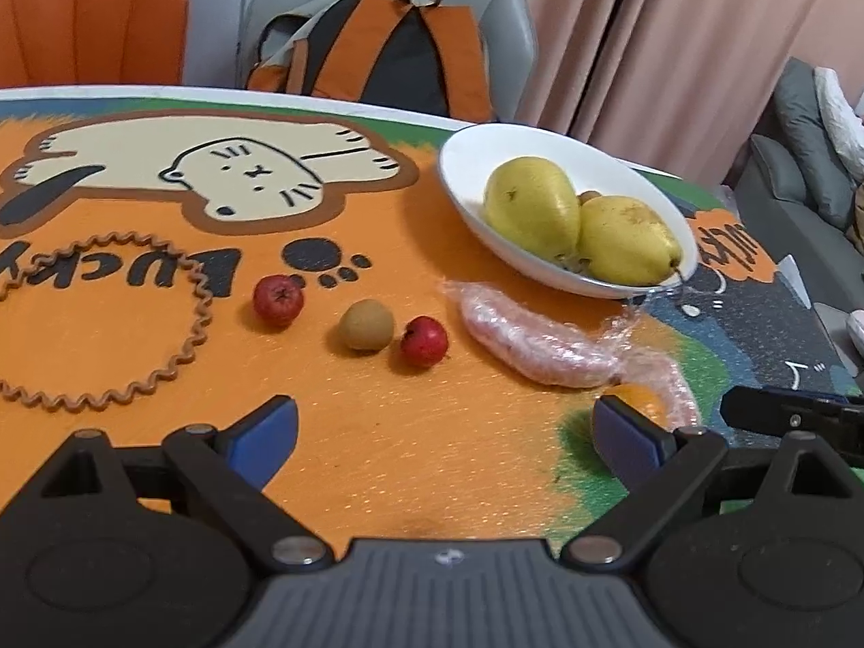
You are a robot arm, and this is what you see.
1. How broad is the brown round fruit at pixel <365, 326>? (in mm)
Around 29 millimeters, I'd say.
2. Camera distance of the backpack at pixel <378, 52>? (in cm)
It's about 66.6 centimeters away.
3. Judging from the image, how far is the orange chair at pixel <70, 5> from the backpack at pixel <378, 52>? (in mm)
I get 644 millimeters.
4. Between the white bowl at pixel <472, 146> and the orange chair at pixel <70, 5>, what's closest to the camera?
The closer one is the white bowl.
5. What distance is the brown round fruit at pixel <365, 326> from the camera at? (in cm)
Estimated at 24.7 centimeters.
